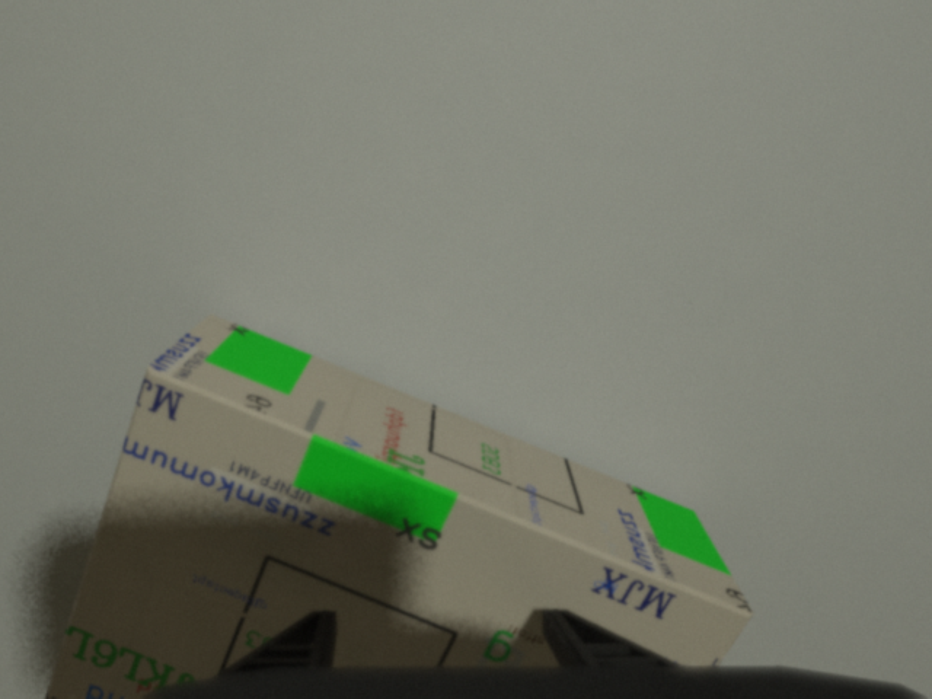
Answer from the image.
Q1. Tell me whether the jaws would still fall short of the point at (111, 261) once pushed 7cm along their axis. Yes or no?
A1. no

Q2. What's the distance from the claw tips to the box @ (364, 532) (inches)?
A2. 0.8in

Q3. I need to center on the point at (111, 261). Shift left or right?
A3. left

